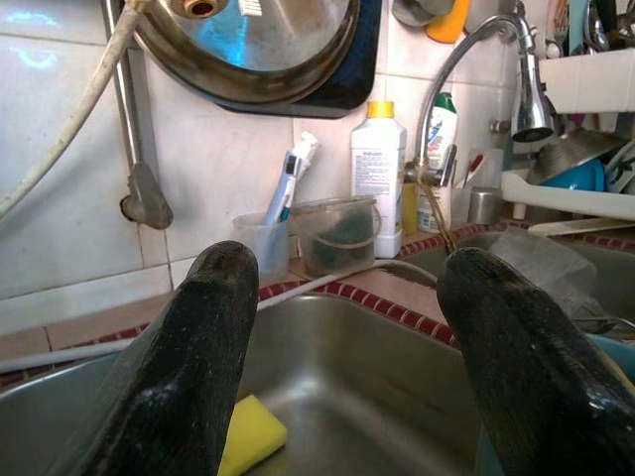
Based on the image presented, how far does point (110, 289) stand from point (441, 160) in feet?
1.792

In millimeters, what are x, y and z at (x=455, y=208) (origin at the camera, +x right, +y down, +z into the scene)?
(259, -52, 759)

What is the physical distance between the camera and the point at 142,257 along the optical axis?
45.6 centimetres

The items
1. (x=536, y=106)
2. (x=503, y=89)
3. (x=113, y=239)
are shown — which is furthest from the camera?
(x=503, y=89)

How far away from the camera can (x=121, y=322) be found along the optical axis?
0.412m

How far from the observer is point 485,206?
2.632 ft

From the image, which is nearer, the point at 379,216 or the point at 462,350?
the point at 462,350

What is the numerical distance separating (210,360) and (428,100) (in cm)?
69.2

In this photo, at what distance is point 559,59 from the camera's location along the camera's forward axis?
0.702 m

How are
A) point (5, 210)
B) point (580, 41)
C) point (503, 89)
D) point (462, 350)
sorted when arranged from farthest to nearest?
point (503, 89) → point (580, 41) → point (5, 210) → point (462, 350)

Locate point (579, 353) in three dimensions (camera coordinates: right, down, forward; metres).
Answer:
(0.041, 0.019, 0.062)

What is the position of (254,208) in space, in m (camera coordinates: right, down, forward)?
(-0.089, -0.037, 0.541)

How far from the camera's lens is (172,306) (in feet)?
0.236

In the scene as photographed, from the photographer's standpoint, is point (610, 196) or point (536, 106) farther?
point (610, 196)

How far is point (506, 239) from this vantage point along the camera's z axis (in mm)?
734

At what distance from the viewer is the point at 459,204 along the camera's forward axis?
765 millimetres

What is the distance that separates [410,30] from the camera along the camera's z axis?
2.190 ft

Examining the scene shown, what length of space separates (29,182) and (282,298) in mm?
273

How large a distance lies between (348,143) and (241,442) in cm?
43.9

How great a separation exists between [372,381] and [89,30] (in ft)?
1.561

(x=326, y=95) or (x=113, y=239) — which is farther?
(x=326, y=95)

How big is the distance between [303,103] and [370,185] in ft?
0.488

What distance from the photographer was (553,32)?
0.706 metres
